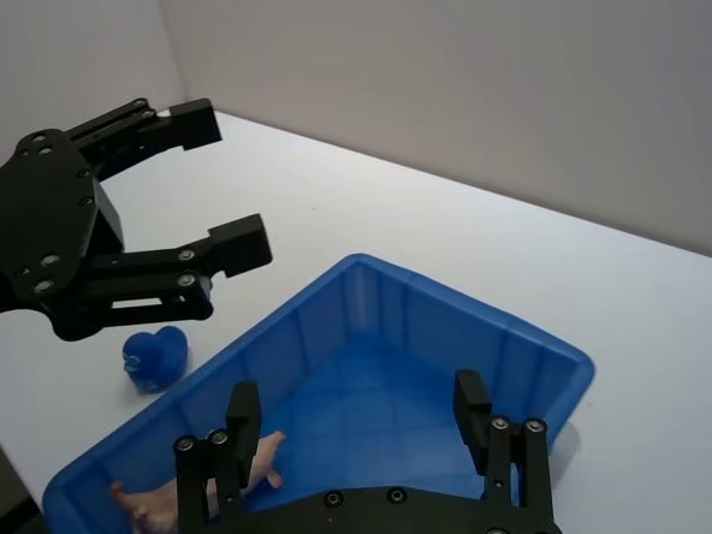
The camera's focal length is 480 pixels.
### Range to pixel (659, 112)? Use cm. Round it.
40 cm

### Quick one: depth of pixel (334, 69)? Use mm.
591 mm

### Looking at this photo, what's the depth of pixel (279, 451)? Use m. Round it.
0.30 m

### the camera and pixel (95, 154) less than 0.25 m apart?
yep

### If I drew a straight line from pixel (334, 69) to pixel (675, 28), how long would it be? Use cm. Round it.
36 cm

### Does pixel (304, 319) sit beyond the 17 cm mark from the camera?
yep

